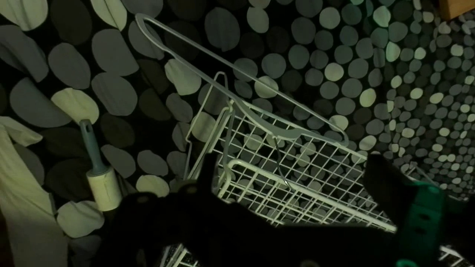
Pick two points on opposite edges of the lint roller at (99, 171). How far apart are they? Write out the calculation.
Actual span ≈ 23.1 cm
Opposite edges: (81, 119), (113, 210)
Span in the image = √((113 - 81)² + (210 - 119)²) = 96 px
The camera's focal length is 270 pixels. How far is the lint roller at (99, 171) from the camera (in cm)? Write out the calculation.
Depth = focal length · actual span / span in the image = 270 · 23.1 / 96 = 65.0 cm
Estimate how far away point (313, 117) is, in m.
0.647
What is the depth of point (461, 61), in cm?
62.6
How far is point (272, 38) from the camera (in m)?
0.568
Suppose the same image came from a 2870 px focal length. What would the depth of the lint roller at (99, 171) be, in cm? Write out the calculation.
Depth = focal length · actual span / span in the image = 2870 · 23.1 / 96 = 690.6 cm
